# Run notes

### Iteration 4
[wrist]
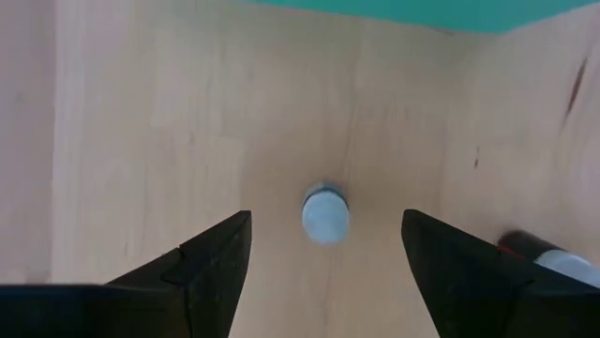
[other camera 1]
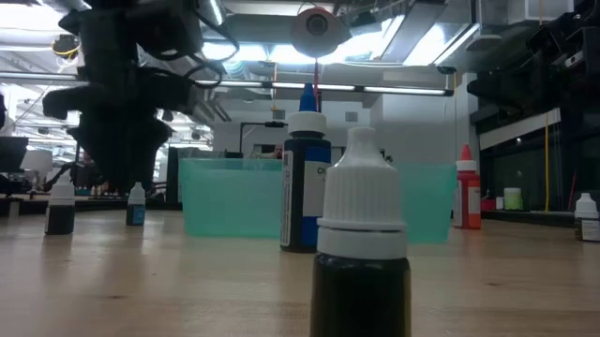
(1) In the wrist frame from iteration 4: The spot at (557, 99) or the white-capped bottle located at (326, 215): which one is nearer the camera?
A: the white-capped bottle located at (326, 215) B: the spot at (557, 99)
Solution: A
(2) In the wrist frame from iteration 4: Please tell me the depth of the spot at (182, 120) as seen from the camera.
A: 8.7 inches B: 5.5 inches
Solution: B

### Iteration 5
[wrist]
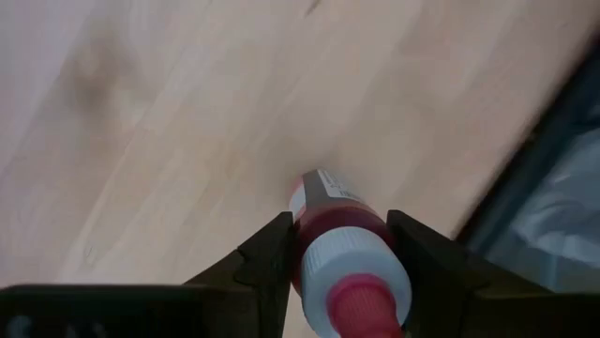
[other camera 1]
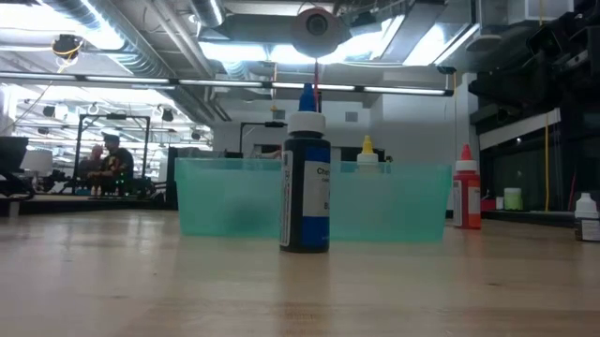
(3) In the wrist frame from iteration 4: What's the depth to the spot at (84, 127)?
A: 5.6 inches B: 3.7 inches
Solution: A
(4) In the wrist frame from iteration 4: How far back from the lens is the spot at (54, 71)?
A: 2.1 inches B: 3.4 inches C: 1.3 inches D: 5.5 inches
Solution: D
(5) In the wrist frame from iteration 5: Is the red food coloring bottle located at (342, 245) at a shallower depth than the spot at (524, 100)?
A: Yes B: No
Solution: A
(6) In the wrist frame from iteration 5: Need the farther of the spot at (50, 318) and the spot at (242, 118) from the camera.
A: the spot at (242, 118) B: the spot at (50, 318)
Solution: A
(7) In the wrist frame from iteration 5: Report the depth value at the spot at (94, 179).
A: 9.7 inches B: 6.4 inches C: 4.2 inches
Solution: B
